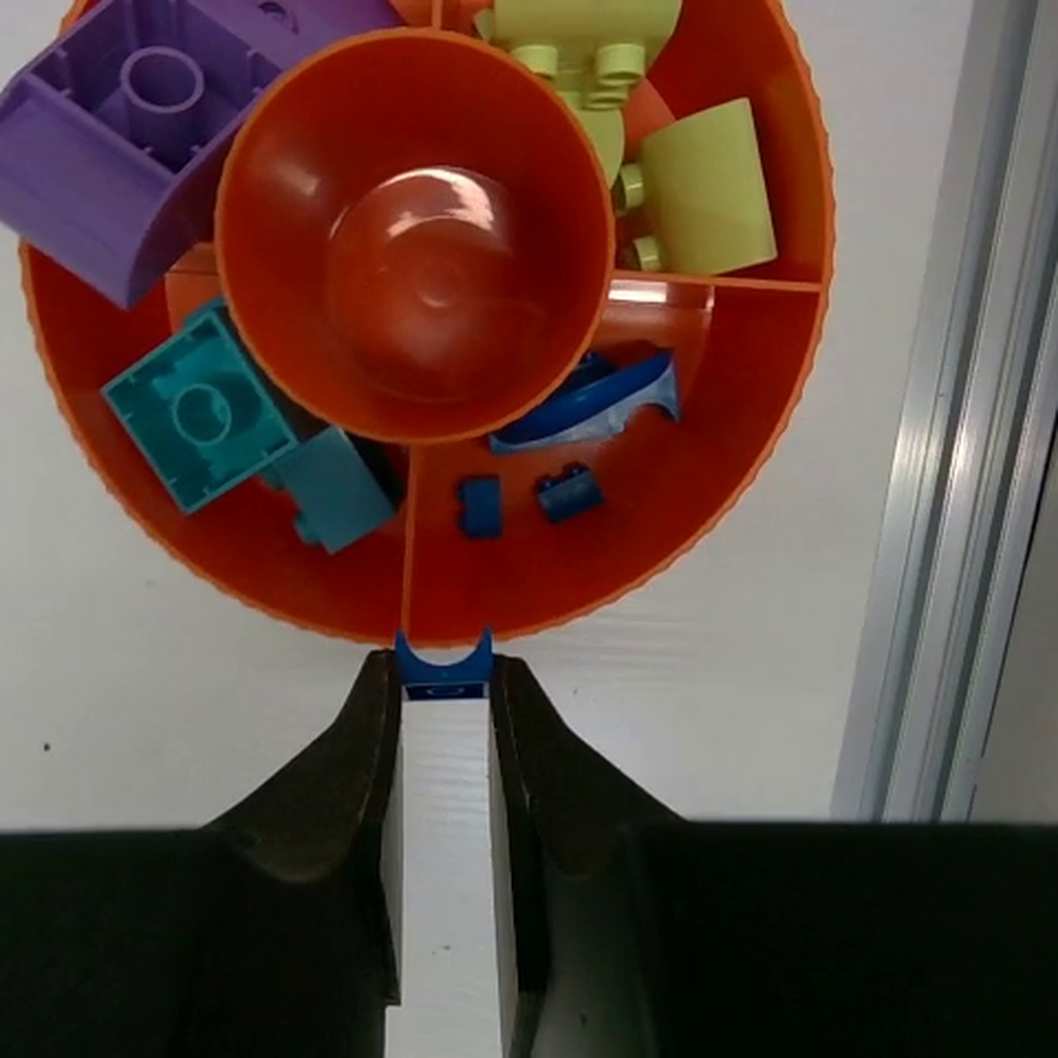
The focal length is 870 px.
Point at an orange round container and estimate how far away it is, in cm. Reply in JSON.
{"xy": [417, 225], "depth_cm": 21.4}
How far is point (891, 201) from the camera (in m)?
0.240
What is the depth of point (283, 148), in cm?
14.2
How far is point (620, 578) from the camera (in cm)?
17.5
